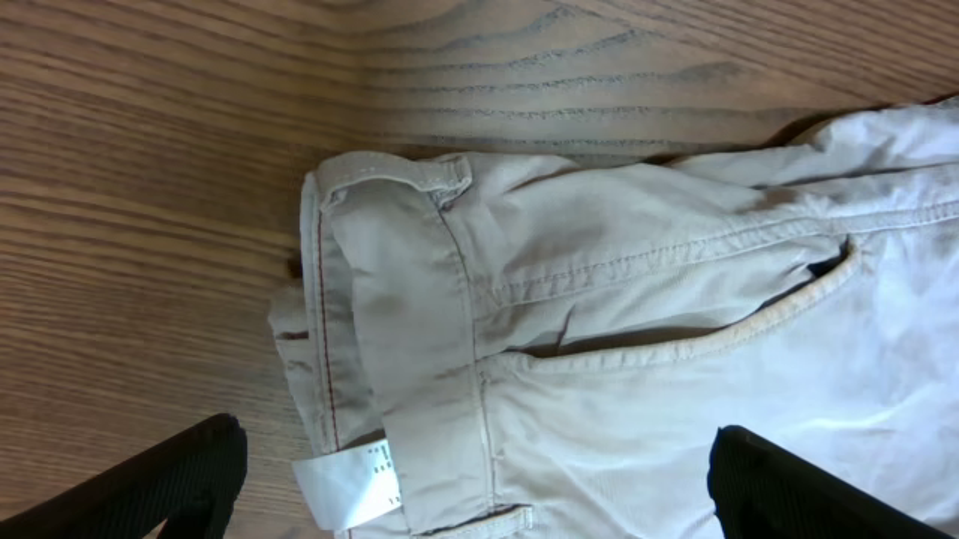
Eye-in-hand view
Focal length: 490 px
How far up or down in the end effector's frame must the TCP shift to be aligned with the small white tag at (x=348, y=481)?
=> For the arm to point straight at the small white tag at (x=348, y=481), its up/down shift in the gripper frame is 99 mm down.
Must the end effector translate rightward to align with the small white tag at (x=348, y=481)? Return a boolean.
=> False
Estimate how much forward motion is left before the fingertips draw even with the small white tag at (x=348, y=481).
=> Along the tool axis, the small white tag at (x=348, y=481) sits beyond the tool tip by 75 mm.
